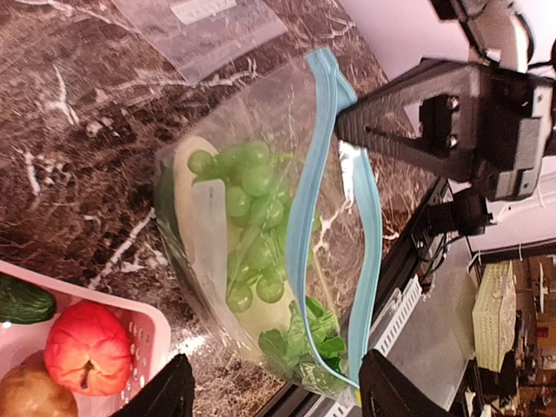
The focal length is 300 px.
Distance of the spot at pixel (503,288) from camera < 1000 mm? Yes
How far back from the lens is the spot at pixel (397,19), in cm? Around 55.3 cm
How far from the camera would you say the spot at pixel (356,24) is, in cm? Around 60.9 cm
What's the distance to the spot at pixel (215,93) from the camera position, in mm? Around 319 mm
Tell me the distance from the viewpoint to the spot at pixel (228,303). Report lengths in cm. Around 17.2 cm
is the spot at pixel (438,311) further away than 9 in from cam Yes
